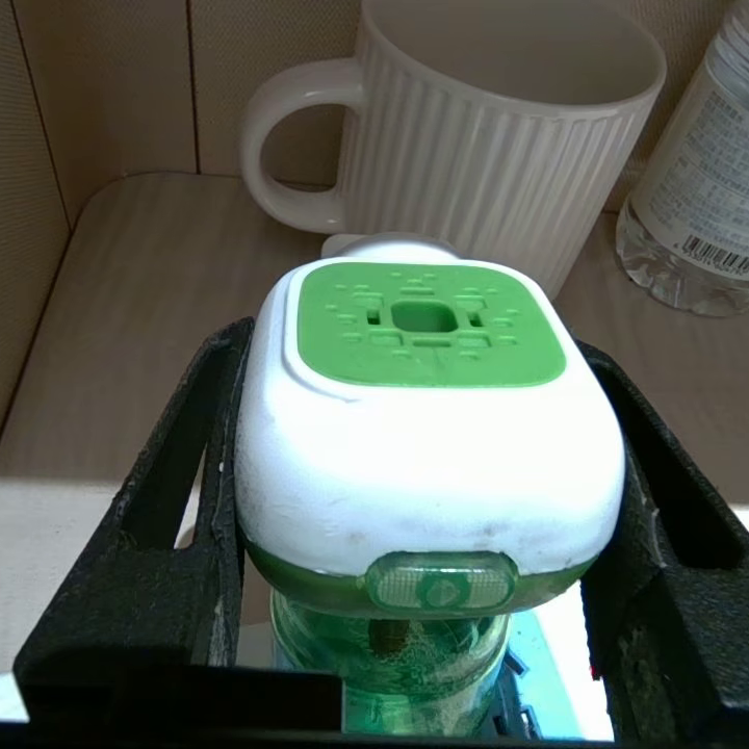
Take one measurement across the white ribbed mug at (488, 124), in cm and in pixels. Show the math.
Real span ~ 11.1 cm
Opposite edges: (282, 71), (626, 161)
Span in the image = sqrt((626 - 282)**2 + (161 - 71)**2) = 356 px
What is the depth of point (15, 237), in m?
0.225
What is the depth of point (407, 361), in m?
0.089
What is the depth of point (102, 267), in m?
0.267
